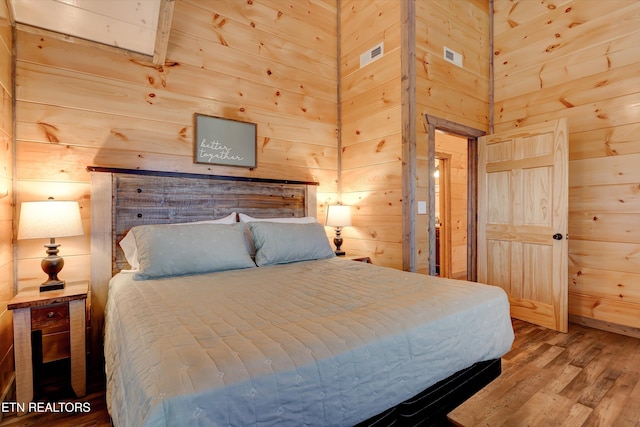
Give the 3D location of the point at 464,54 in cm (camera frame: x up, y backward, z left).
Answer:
(170, -327, -154)

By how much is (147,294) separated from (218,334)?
28.3 inches

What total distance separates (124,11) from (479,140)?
3.29 meters

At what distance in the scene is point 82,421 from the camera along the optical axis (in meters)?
1.55

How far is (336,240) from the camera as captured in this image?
3.22 metres

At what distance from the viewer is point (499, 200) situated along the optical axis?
3.16m

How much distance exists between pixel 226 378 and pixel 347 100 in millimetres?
3207

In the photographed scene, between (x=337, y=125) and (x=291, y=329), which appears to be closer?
(x=291, y=329)

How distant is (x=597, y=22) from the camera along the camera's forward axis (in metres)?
2.74

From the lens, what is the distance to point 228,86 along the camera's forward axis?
2824mm

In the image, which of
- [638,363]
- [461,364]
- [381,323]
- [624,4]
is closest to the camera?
[381,323]

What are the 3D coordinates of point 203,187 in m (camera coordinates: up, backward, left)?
(0.22, -2.62, 0.99)

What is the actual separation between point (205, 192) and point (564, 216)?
3.11 metres

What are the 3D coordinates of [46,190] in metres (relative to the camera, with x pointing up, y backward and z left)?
(0.15, -2.06, 1.84)

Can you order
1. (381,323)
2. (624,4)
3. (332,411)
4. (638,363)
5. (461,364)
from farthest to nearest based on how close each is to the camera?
(624,4) > (638,363) > (461,364) > (381,323) > (332,411)

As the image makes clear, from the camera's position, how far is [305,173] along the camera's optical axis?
3309 mm

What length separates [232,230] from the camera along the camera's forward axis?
2.27m

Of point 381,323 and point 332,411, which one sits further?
point 381,323

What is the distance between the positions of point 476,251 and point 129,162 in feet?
11.5

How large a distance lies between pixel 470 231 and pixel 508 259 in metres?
0.50

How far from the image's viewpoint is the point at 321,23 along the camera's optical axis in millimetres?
3455

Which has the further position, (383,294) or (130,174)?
(130,174)

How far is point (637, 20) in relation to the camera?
2535mm
